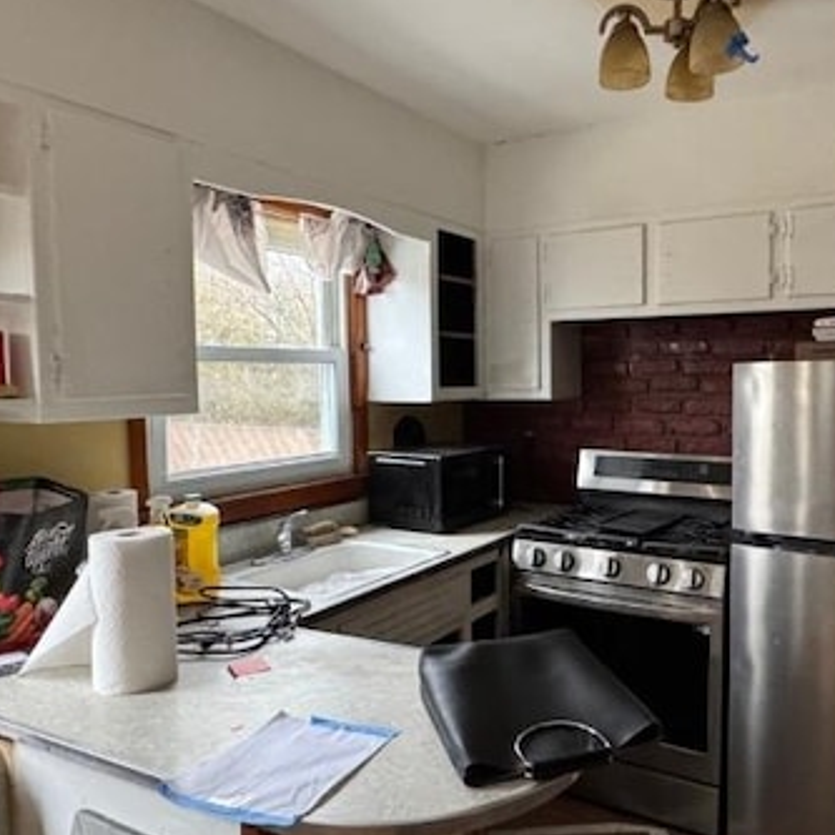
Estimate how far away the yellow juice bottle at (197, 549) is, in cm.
206.1
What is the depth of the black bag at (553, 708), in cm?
121.9
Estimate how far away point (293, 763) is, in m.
1.128
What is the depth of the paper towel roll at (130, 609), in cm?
140.8
